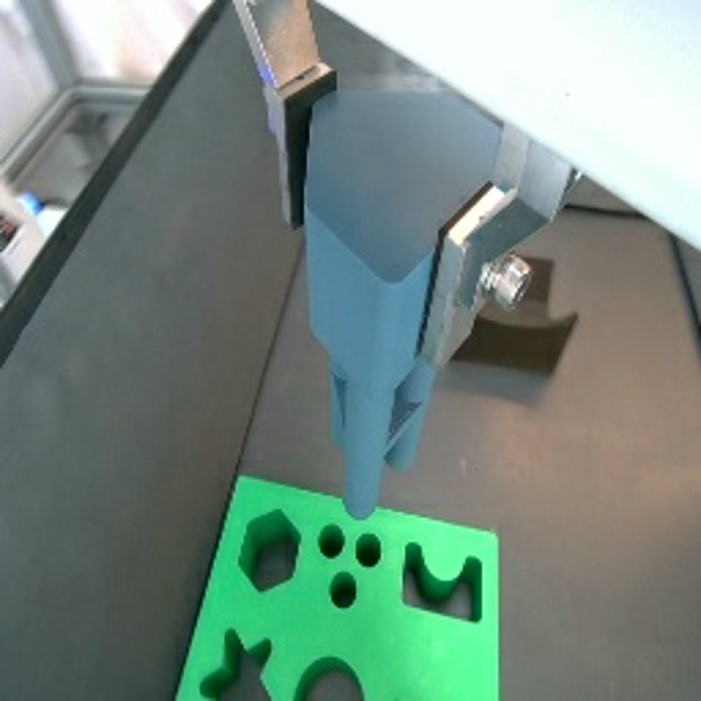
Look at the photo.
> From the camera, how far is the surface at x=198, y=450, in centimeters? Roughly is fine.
42 cm or so.
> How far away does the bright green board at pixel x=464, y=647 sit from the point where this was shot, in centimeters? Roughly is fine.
I'd estimate 32 cm.
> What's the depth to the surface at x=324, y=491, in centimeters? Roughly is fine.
Estimated at 44 cm.
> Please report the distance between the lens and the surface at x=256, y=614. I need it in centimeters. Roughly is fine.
Looks like 34 cm.
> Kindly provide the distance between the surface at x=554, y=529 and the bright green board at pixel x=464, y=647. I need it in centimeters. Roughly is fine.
I get 15 cm.
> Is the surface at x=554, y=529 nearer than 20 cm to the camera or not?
No.
